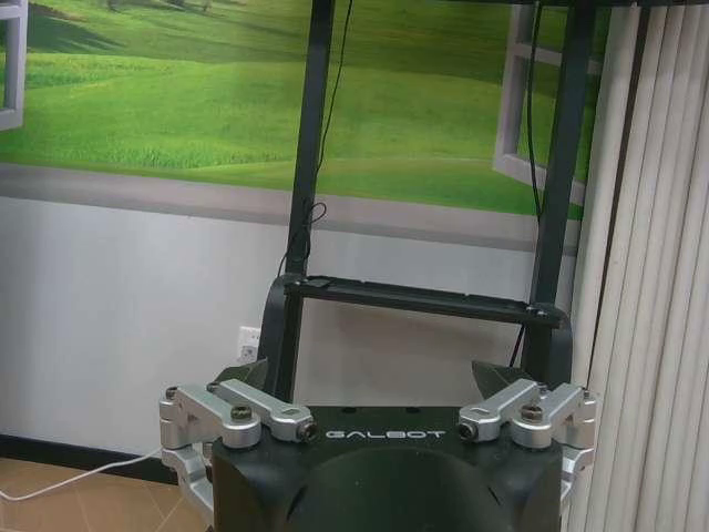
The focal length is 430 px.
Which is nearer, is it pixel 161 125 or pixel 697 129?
pixel 697 129

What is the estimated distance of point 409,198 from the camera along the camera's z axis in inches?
39.99

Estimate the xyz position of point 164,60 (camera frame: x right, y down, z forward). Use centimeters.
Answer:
(-44.7, -50.9, 103.9)

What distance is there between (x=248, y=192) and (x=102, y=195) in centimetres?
37.6

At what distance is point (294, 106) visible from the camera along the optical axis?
102.1cm

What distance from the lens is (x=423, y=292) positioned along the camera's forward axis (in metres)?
0.925

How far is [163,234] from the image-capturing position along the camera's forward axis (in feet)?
3.512

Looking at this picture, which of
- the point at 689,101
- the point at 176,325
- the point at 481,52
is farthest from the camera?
the point at 176,325

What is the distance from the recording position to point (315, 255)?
41.15 inches

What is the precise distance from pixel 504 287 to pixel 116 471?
1085 millimetres

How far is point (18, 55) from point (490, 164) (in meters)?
1.182

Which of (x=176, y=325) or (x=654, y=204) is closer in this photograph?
(x=654, y=204)

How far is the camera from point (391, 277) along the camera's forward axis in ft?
3.396

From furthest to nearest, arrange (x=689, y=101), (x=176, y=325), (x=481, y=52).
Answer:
(x=176, y=325)
(x=481, y=52)
(x=689, y=101)

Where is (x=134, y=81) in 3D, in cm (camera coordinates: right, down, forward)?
(-52.4, -46.2, 104.8)

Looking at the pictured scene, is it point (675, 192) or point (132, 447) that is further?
point (132, 447)

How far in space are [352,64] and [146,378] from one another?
926mm

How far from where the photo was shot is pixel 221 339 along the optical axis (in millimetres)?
1078

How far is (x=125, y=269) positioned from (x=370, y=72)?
2.526 ft

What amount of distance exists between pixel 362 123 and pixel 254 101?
0.265 metres

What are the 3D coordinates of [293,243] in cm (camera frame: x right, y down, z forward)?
(-11.9, -5.7, 91.8)

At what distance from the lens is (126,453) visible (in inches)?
44.06

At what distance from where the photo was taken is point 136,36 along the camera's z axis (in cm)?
103.9
